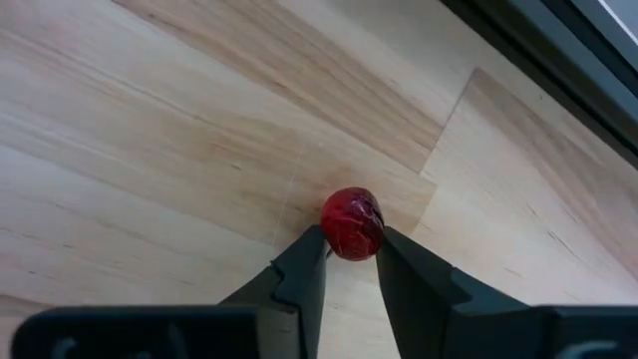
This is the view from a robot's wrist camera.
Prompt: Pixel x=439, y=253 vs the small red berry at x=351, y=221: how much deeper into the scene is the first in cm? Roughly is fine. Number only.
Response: 3

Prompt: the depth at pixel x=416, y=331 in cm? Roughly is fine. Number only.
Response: 7

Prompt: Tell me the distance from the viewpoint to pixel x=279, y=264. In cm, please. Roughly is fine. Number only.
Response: 7

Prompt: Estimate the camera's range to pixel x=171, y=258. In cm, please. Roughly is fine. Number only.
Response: 10

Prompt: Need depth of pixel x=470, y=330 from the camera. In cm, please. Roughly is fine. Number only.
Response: 5

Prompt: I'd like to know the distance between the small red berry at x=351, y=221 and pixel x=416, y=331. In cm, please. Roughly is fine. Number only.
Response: 4

